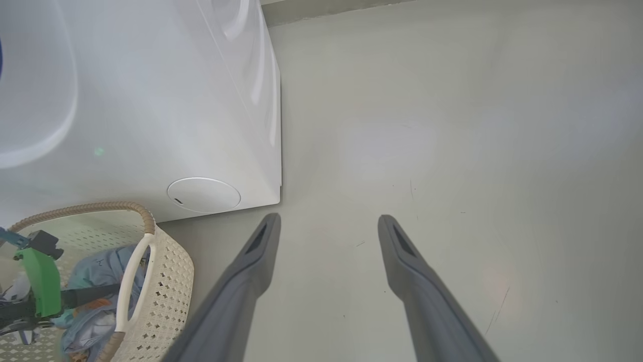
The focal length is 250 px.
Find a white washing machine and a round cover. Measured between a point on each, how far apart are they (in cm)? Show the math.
White washing machine: pixel (150, 100), depth ~ 23.6 cm
Round cover: pixel (203, 194), depth ~ 37.7 cm
Gap across the image ~ 10.0 cm
Depth gap = 37.7 - 23.6 = 14.1 cm
Straight-line distance = sqrt(gap across the image**2 + depth gap**2) = sqrt(10.0**2 + 14.1**2) = 17.3 cm
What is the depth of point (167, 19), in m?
0.181
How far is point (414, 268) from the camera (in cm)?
7.4
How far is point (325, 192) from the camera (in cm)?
44.2
